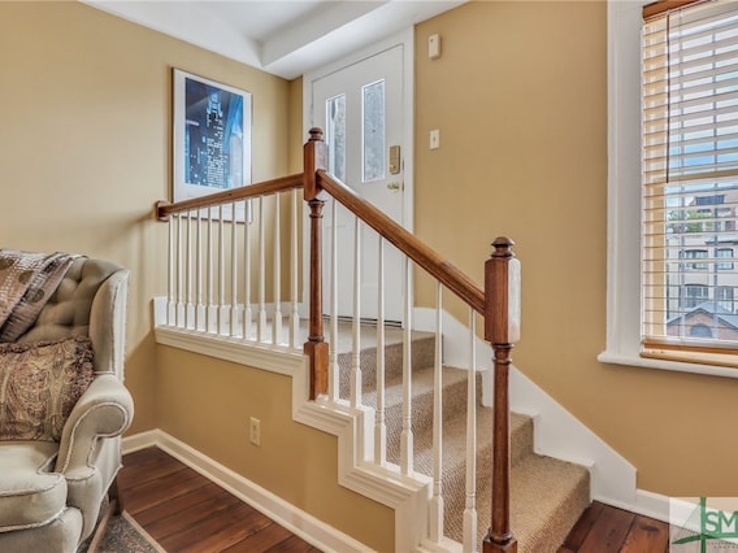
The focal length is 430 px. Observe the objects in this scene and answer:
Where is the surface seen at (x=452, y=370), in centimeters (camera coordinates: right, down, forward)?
(45, 51, 232)

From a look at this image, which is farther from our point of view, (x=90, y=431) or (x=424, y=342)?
(x=424, y=342)

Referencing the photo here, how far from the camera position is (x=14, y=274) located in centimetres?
175

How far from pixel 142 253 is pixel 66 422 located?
55.7 inches

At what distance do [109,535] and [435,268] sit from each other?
5.40 feet

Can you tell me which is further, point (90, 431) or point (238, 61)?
point (238, 61)

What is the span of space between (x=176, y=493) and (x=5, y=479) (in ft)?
3.20

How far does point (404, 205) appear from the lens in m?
2.67

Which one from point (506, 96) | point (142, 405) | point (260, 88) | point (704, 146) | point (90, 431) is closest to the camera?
point (90, 431)

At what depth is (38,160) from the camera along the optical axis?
2276mm

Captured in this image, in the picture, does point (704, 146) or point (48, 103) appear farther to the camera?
point (48, 103)

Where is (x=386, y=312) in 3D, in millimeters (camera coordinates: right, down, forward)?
(115, 227, 2757)

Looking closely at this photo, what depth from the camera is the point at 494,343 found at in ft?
3.89

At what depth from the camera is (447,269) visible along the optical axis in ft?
4.18

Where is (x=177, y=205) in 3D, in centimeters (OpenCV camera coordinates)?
(-110, -41, 255)

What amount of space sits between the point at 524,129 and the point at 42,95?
2454 millimetres

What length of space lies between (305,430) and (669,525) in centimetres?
150

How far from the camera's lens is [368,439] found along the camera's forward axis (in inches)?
60.8

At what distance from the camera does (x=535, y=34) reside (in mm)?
2124

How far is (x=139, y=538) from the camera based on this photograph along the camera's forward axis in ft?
5.62

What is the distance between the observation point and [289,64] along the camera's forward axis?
3.13 m

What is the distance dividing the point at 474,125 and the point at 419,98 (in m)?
0.45

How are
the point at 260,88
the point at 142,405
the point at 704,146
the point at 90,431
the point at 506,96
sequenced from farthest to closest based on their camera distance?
the point at 260,88, the point at 142,405, the point at 506,96, the point at 704,146, the point at 90,431
